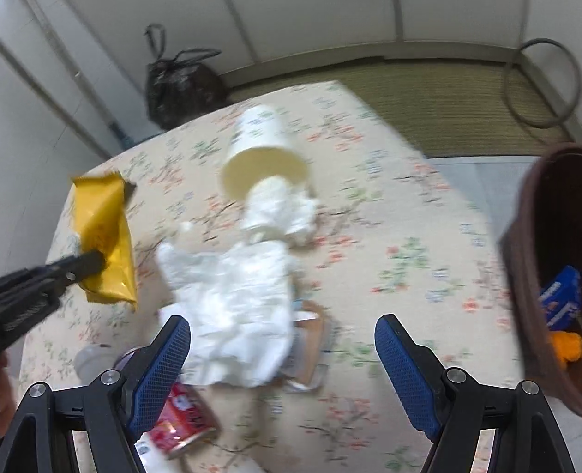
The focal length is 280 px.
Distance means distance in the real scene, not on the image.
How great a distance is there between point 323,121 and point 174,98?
0.472 metres

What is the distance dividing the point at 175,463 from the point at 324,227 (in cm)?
23.4

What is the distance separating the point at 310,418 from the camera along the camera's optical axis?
17.5cm

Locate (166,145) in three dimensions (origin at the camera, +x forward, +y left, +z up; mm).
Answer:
(344, 166, 123)

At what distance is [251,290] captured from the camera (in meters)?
0.168

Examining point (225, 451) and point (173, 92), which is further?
point (173, 92)

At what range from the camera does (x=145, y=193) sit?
314mm

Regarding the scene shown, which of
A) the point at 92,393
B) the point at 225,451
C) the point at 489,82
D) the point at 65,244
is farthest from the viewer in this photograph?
the point at 489,82

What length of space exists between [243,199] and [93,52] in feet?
2.511

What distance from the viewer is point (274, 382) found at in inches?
7.58

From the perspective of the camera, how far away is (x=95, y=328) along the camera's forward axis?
257 mm

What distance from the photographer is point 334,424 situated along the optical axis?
0.168m

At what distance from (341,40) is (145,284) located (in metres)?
0.725

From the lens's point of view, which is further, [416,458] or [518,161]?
[518,161]

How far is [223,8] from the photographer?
0.511 meters

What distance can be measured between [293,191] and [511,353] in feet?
0.701

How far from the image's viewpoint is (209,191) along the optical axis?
288mm

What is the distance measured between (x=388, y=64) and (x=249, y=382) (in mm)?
827

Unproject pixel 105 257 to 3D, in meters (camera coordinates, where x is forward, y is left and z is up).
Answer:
(0.149, 0.115, -0.013)

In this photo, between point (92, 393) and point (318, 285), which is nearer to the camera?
point (92, 393)

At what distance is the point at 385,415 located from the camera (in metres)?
0.162

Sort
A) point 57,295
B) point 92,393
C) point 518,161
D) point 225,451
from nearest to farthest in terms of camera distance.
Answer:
point 92,393, point 57,295, point 225,451, point 518,161

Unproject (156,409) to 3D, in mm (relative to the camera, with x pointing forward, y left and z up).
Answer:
(69, 41, -53)
